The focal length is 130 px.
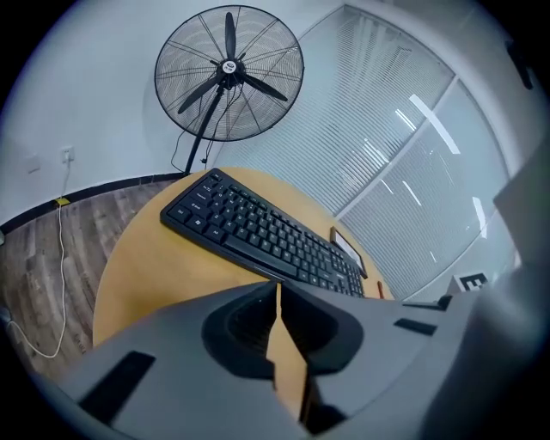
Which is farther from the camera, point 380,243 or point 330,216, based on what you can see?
point 380,243

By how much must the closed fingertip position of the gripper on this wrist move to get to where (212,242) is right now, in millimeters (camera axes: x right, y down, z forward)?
(-82, -27, 28)

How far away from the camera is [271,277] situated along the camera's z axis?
162 mm

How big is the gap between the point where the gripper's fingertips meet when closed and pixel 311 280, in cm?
10.0

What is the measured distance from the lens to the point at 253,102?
57.1 centimetres

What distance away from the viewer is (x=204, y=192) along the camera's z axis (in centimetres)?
16.5

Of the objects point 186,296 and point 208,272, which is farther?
point 208,272

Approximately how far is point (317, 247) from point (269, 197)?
0.187 m

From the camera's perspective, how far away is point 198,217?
14.0cm

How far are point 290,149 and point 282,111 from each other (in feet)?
0.828

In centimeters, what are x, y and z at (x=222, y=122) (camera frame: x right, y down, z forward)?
(-32.5, -56.9, 62.5)

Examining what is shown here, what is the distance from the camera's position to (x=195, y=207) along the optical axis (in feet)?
0.475

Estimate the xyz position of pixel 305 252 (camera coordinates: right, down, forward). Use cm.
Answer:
(4.9, 5.7, 22.1)

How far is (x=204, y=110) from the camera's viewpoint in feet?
1.808

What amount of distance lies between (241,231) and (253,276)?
0.060 m

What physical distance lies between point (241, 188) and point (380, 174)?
84.5 centimetres

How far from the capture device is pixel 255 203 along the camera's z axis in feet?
0.718

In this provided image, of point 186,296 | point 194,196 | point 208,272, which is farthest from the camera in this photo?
point 194,196

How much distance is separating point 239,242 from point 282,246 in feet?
0.224

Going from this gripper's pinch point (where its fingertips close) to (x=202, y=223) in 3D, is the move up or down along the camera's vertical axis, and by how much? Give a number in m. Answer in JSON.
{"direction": "up", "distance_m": 0.049}

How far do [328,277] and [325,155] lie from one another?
0.767 metres

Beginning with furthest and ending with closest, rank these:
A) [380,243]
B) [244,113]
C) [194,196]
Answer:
[380,243], [244,113], [194,196]

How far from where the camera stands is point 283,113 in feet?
2.012

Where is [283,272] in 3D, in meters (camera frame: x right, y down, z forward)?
(0.007, 0.073, 0.170)

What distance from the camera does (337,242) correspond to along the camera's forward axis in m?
0.418

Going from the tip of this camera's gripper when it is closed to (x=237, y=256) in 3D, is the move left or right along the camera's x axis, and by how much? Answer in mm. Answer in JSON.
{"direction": "left", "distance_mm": 55}

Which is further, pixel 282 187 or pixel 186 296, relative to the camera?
pixel 282 187
